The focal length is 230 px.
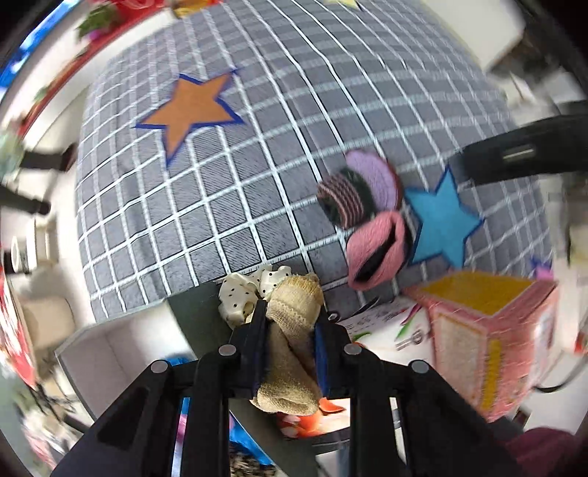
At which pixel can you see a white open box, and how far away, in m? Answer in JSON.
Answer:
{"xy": [110, 352], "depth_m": 0.206}

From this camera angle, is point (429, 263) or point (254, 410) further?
point (429, 263)

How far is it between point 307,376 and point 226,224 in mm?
165

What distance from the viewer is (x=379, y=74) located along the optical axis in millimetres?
204

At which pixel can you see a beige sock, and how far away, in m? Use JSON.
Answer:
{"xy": [290, 352], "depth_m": 0.090}

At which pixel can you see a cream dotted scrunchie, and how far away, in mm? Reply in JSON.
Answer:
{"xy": [244, 293], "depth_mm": 164}

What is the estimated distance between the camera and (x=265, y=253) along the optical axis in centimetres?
21.3

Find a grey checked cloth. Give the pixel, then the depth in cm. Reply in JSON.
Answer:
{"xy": [239, 206], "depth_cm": 21.4}

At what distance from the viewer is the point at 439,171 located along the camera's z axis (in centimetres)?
20.4

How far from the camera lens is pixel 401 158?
0.676 feet

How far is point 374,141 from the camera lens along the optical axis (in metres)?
0.21

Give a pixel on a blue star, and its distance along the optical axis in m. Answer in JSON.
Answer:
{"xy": [440, 219], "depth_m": 0.205}

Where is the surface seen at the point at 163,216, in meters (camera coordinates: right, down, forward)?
(-0.136, -0.036, 0.218)

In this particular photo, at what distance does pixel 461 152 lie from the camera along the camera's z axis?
20.1 cm

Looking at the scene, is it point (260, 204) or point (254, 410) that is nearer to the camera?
point (254, 410)

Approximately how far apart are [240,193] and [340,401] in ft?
0.68

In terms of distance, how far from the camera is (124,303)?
219 millimetres

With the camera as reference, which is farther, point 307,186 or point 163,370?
point 307,186

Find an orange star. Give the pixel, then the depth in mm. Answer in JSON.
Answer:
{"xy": [191, 110], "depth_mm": 215}

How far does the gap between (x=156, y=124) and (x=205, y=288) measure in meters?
0.22

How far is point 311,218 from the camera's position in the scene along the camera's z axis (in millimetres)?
211

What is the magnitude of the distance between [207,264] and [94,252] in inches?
6.79

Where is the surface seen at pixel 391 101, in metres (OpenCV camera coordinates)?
(0.121, -0.176, 0.205)
